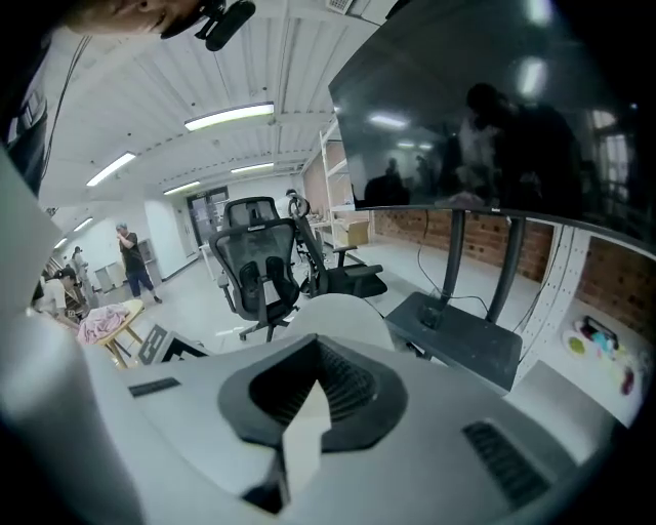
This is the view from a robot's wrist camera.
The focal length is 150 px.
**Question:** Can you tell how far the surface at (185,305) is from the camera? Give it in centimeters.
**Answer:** About 196.9 cm

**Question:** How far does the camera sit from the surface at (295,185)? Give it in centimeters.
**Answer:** About 467.4 cm

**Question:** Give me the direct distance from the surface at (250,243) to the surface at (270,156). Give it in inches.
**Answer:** About 155.0 in

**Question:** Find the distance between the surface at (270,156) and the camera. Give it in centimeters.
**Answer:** About 355.1 cm

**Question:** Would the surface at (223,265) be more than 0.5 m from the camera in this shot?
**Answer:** Yes

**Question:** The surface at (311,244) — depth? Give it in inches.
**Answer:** About 36.8 in

